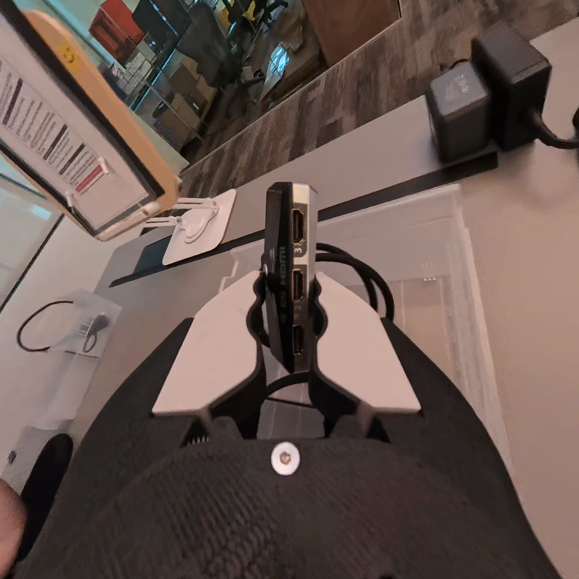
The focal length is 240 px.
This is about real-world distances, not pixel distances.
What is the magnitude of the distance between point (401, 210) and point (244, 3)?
5382 millimetres

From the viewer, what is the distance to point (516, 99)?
0.677 feet

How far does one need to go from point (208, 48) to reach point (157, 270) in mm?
3288

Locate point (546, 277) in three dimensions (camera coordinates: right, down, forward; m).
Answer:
(0.204, -0.009, 0.192)

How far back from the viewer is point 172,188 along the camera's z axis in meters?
0.37

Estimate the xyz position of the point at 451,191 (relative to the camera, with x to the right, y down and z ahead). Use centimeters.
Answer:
(10.6, -6.4, 15.9)

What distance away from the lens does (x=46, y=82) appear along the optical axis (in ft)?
1.00

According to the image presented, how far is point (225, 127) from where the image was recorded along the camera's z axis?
3166mm

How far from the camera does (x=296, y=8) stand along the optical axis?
11.297 feet

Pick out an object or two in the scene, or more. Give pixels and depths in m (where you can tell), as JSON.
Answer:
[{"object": "clear bin", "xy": [454, 282]}, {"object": "small cable", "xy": [20, 332]}, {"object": "black HDMI switch", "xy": [300, 225], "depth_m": 0.110}, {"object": "white stand", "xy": [200, 232], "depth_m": 0.554}]

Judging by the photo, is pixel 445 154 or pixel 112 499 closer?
pixel 112 499

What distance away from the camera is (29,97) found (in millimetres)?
327

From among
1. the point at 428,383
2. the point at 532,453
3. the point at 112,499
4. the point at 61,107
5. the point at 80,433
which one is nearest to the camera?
the point at 112,499

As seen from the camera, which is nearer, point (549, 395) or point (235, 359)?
point (235, 359)

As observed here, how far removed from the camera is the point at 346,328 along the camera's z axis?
0.09 metres

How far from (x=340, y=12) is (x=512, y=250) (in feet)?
8.57

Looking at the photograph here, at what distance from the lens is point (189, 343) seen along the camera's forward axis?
3.28 inches

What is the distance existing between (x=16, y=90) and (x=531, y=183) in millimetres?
622
